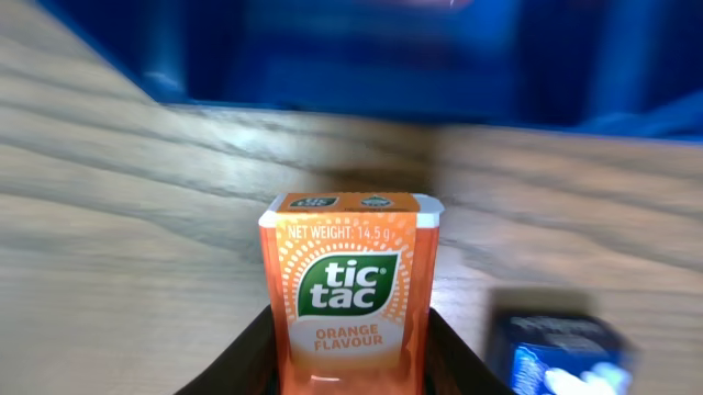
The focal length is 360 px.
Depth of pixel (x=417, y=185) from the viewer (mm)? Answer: Somewhere near 122 millimeters.
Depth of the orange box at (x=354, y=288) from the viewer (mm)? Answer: Somewhere near 71 millimeters.
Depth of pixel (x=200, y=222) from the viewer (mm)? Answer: Somewhere near 123 millimeters.
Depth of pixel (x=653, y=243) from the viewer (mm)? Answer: Somewhere near 127 millimeters.
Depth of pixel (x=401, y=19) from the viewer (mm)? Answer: Somewhere near 110 millimeters.
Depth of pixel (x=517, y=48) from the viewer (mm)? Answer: Somewhere near 111 millimeters.
